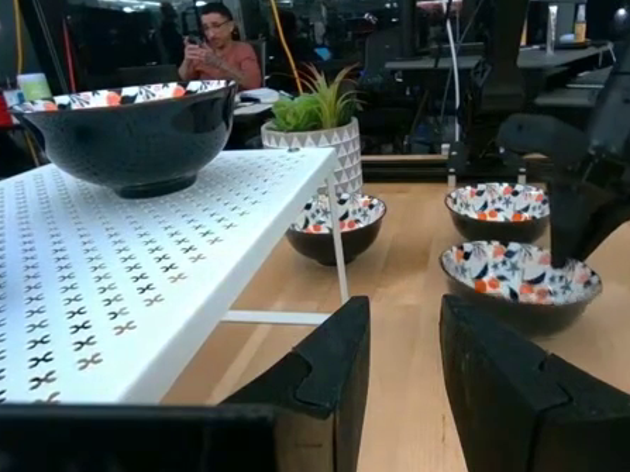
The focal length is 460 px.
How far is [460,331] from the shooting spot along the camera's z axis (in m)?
0.085

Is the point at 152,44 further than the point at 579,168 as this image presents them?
Yes

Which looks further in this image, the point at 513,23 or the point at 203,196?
the point at 513,23

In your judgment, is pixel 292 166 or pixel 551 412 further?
pixel 292 166

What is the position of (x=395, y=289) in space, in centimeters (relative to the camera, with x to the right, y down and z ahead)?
(7.8, 5.2, 43.7)

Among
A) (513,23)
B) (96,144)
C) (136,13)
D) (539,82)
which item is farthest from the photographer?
(136,13)

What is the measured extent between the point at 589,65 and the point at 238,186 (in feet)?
4.119

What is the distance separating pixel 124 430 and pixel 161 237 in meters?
0.189

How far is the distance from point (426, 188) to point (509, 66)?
0.208 meters

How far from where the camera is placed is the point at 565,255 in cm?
34.7

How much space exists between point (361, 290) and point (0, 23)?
357.8 centimetres

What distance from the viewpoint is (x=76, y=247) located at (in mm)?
216

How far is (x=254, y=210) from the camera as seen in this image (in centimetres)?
23.8

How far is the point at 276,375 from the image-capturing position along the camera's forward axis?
0.067 metres

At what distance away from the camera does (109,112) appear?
0.796 feet

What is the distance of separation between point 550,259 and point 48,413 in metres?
0.407

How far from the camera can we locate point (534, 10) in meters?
1.127

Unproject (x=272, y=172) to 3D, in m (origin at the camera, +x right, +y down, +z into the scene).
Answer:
(-0.027, -0.042, 0.305)

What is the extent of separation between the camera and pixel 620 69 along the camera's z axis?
0.313m

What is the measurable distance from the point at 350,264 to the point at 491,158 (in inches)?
13.50

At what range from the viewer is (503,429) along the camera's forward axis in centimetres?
6.6

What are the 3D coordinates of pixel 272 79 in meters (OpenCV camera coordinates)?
(-0.249, -0.951, 2.818)

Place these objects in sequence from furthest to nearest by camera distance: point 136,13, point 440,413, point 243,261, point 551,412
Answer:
point 136,13, point 440,413, point 243,261, point 551,412
